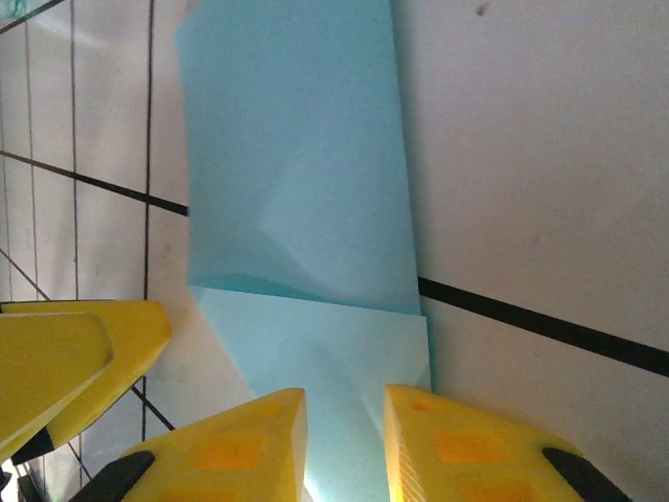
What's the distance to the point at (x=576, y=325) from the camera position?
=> About 7.3 centimeters.
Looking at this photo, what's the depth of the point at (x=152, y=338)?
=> About 16.2 centimeters from the camera.
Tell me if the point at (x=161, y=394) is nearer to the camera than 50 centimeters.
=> yes
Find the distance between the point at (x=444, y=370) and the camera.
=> 9.1 centimeters or so.
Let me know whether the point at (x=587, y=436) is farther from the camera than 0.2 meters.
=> no
